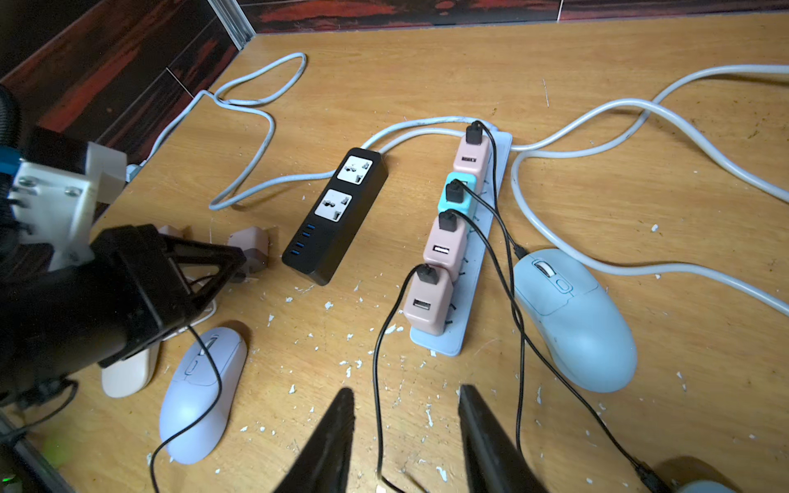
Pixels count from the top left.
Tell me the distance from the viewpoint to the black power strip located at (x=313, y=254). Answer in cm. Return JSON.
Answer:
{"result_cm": 28.7}
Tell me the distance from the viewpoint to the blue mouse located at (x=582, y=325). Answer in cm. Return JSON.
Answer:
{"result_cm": 20.1}
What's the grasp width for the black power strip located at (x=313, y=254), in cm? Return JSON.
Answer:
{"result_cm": 5.6}
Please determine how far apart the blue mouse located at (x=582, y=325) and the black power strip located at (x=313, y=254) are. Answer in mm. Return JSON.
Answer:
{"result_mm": 242}
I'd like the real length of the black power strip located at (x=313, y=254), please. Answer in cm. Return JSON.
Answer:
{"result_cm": 15.6}
